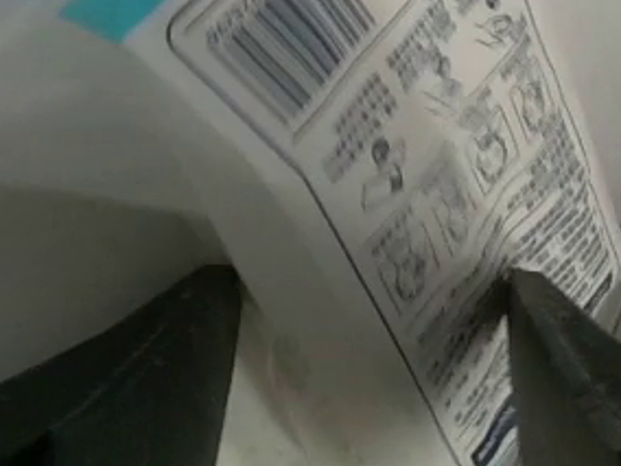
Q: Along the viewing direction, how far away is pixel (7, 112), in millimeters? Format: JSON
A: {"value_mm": 116}
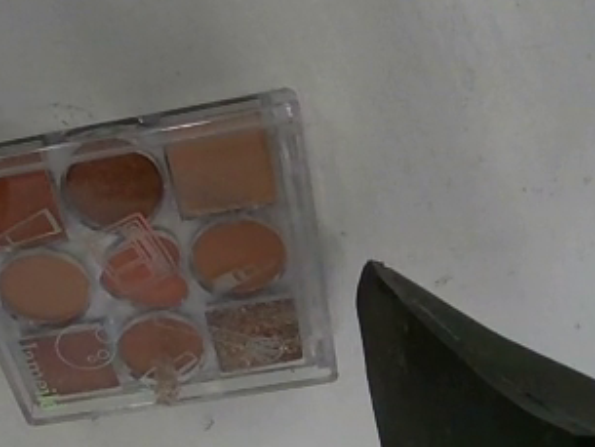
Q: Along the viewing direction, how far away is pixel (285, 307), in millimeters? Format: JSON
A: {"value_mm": 164}
